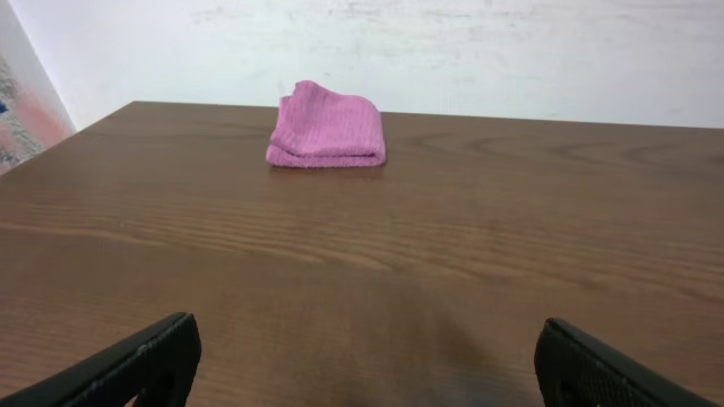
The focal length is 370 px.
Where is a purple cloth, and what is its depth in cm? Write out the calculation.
Location: (328, 131)
Opposite edges: (277, 124), (380, 124)
Size in the image = 380 - 277 = 103 px
Real size ≈ 13.5 cm
Depth = focal length * real size / size in the image = 370 * 13.5 / 103 = 48.5 cm
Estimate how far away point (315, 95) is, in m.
0.506
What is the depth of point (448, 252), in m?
0.344
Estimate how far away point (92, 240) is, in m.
0.368
